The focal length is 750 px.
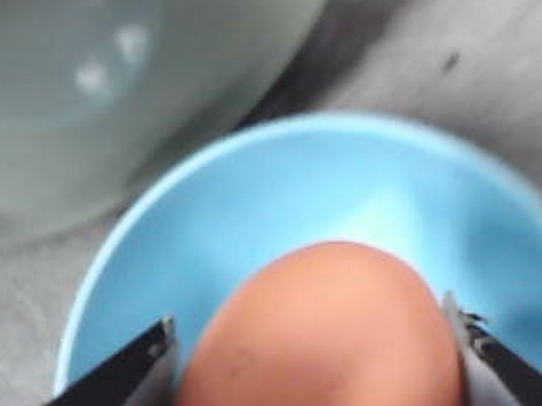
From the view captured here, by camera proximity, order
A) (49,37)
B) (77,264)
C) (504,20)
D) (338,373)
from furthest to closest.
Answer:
1. (77,264)
2. (504,20)
3. (49,37)
4. (338,373)

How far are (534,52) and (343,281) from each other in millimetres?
132

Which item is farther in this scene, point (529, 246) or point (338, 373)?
point (529, 246)

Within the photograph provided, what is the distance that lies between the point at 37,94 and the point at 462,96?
120 millimetres

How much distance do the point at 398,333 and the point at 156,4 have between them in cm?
8.5

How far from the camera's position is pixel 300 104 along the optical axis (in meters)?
0.229

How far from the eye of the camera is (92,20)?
0.144 m

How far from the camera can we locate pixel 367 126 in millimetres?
162

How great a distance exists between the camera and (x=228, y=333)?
11.0 centimetres

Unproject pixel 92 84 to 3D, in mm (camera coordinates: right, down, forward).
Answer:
(-36, -24, 157)

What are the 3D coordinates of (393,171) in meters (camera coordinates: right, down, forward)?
(0.028, -0.007, 0.171)

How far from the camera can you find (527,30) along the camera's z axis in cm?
21.4

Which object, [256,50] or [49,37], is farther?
[256,50]

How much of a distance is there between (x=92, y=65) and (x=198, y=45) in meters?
0.026

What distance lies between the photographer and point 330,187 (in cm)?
18.6

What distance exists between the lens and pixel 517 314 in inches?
6.65

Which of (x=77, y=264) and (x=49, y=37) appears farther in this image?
(x=77, y=264)

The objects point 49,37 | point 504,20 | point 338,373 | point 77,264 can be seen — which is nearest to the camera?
point 338,373

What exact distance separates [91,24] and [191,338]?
9.6cm

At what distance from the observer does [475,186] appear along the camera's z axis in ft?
0.518

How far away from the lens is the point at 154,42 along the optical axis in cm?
15.9

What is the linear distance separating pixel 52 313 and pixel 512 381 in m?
0.170

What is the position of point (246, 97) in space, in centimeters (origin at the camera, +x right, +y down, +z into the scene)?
(-0.6, -2.8, 19.8)
